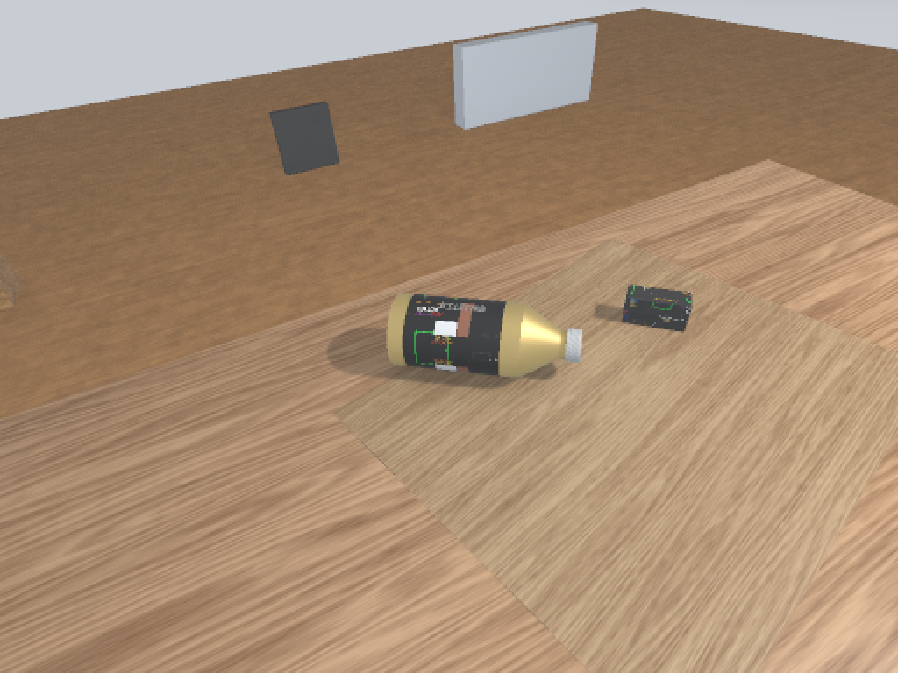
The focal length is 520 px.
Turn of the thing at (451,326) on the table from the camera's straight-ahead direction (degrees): 76°
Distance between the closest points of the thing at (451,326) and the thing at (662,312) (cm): 8 cm
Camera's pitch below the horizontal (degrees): 40°
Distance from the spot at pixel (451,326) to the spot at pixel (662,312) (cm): 22 cm
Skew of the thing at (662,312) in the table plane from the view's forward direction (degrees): 69°
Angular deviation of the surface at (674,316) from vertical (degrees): 0°
